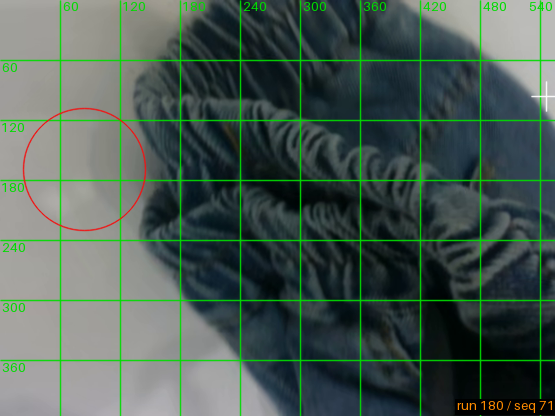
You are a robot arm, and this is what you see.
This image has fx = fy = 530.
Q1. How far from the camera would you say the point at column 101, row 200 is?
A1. Its depth is about 15.3 cm.

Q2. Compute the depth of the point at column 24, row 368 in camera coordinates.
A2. The camera is 14.4 cm from the point at column 24, row 368.

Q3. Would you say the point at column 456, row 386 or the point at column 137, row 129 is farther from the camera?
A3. The point at column 137, row 129 lies farther out.

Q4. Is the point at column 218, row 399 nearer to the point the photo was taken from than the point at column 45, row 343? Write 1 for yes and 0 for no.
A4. 0

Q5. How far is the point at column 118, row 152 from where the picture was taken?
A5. 15.6 cm or so.

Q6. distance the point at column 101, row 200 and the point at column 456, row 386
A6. It's about 10.9 cm.

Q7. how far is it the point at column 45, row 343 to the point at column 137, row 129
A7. 6.6 cm

